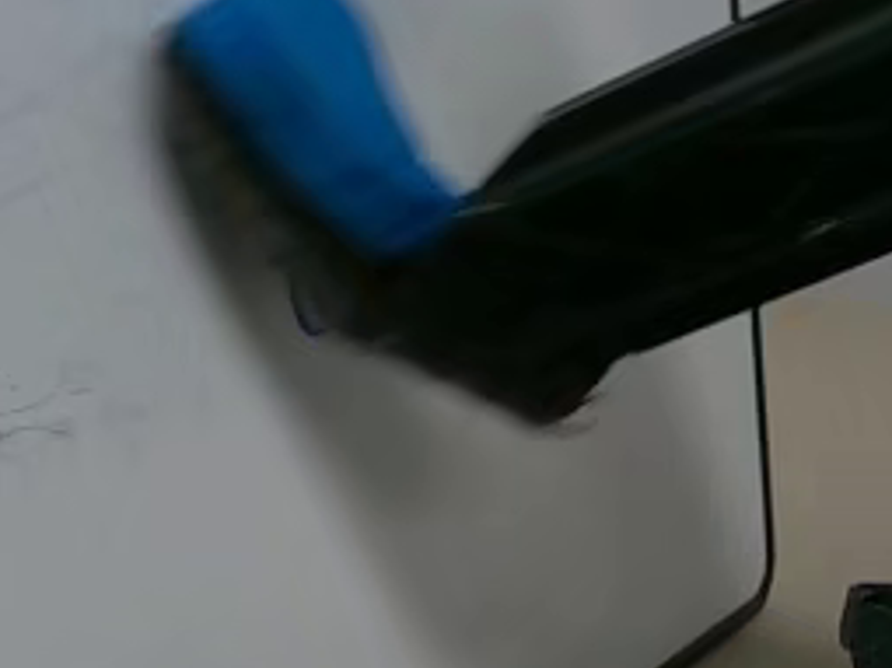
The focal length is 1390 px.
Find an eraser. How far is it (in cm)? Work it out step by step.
Pixel: (313, 92)
Edge pixels: (260, 164), (384, 67)
Size in the image = √((384 − 260)² + (164 − 67)²) = 157 px
True size ≈ 1.9 cm
Depth = focal length × true size ÷ size in the image = 1390 × 1.9 ÷ 157 = 16.8 cm
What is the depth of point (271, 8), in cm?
16.1
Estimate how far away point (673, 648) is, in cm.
27.1
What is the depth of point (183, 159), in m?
0.172
